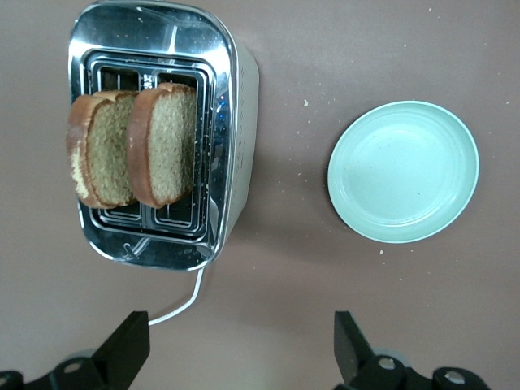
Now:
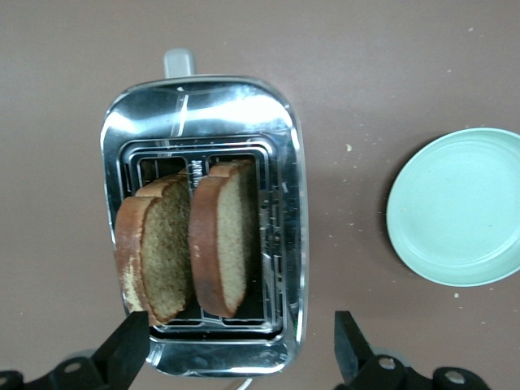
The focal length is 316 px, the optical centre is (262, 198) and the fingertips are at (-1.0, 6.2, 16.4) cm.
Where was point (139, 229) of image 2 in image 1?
[88, 119]
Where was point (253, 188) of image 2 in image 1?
[194, 109]
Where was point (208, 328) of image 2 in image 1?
[144, 223]
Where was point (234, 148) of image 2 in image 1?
[180, 69]
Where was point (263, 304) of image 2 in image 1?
[191, 209]
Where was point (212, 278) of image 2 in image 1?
[141, 166]
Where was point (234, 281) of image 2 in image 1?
[165, 180]
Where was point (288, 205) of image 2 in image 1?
[218, 124]
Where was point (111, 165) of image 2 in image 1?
[76, 68]
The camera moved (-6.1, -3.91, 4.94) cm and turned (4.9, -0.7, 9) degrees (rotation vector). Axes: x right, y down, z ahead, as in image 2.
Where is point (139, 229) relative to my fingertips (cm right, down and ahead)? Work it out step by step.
Match in image 1: (88, 119)
Lens distortion: small
Without the rotation = (88, 119) rotated by (-4.9, 0.7, -9) degrees = (87, 175)
Disparity in y = 175 - 229 = -54 px
Pixels from centre = 175 - 198 = -23 px
Depth = (focal length · move down - pixels from centre · move ahead) / disparity = (316 · (-3.91) - (-23) · 4.94) / (-54) = (-1235.56 - (-113.62)) / (-54) = -1121.94 / (-54) = 20.8 cm
Right of the camera = (x - centre x) · depth / focal length = (139 - 262) · 20.8 / 316 = -8.1 cm
Down from the camera = (y - centre y) · depth / focal length = (229 - 198) · 20.8 / 316 = 2.0 cm
Offset = (right, down, depth) - fingertips = (-8.1, 2.0, 20.8) - (-1.0, 6.2, 16.4) = (-7.1, -4.2, 4.4) cm
Between the fingers? no
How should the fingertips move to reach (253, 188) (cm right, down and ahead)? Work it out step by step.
Match in image 1: (194, 109)
Lens distortion: small
Without the rotation = (194, 109) rotated by (-4.9, 0.7, -9) degrees = (189, 149)
Disparity in x = 189 - 253 = -64 px
Pixels from centre = 189 - 262 = -73 px
Depth = (focal length · move right - pixels from centre · move ahead) / disparity = (316 · (-6.1) - (-73) · 4.94) / (-64) = (-1927.6 - (-360.62)) / (-64) = -1566.98 / (-64) = 24.5 cm
Right of the camera = (x - centre x) · depth / focal length = (253 - 262) · 24.5 / 316 = -0.7 cm
Down from the camera = (y - centre y) · depth / focal length = (188 - 198) · 24.5 / 316 = -0.8 cm
Offset = (right, down, depth) - fingertips = (-0.7, -0.8, 24.5) - (-1.0, 6.2, 16.4) = (0.3, -7.0, 8.1) cm
Between the fingers? no
